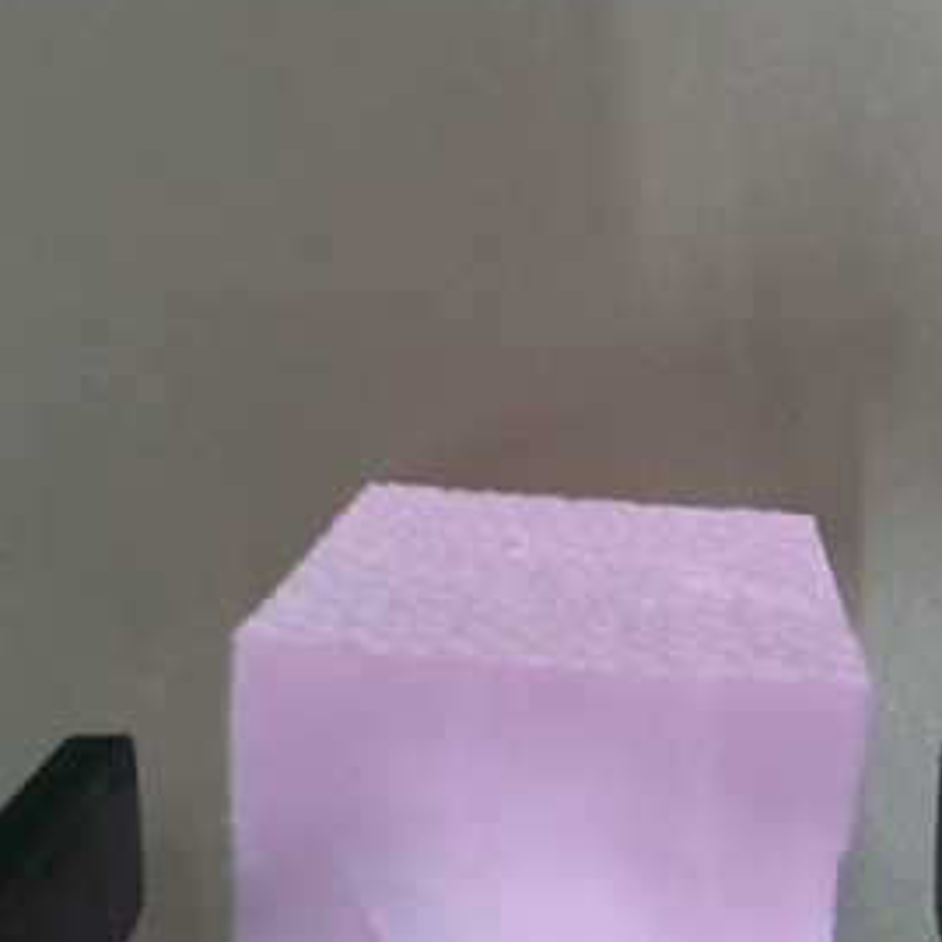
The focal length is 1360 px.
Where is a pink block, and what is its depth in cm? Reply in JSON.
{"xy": [548, 737], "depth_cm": 12.2}
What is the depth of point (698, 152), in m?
0.176
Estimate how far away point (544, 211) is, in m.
0.178
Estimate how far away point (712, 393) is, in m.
0.180
